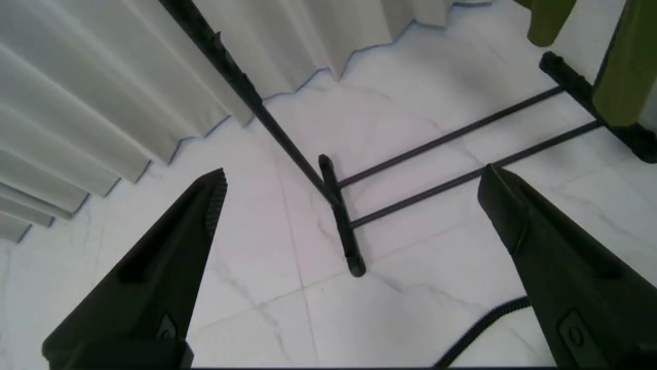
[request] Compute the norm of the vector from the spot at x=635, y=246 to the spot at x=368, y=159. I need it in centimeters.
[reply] I'd say 64.5 centimeters.
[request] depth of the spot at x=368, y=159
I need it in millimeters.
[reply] The spot at x=368, y=159 sits about 1024 millimeters away.
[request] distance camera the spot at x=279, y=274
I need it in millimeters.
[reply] Approximately 951 millimeters.
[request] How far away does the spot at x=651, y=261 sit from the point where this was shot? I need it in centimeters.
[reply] Around 64.4 centimeters.
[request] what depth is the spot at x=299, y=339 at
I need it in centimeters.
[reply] About 83.7 centimeters.
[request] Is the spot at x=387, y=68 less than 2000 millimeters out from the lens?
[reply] Yes.
